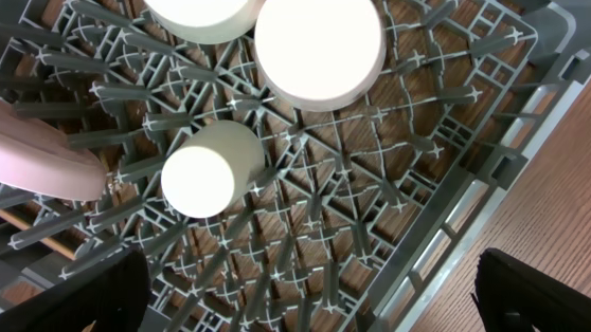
Input: How far are the fingers' ends from the white cup at (x=212, y=167), in cm? No need to be exact. Tell me briefly.
Output: Measured from the fingertips, the white cup at (x=212, y=167) is 18 cm away.
